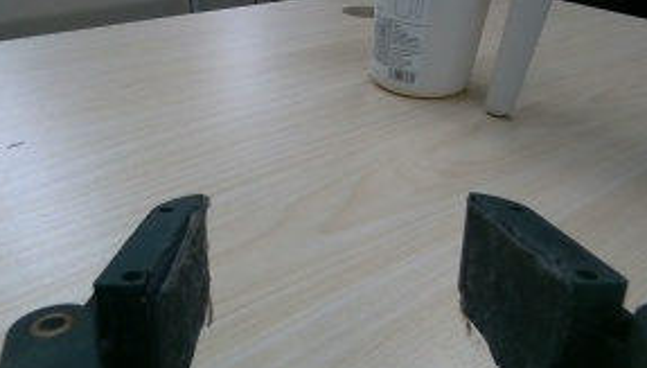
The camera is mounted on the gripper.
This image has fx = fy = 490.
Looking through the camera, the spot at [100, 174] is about 23.1 cm away.
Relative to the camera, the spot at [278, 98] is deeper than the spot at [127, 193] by 9.9 cm.
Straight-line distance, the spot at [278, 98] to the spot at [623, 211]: 20.1 cm.
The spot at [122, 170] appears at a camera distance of 23.6 cm.
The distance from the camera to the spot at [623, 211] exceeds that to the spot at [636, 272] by 3.6 cm.
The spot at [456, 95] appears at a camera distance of 33.9 cm.
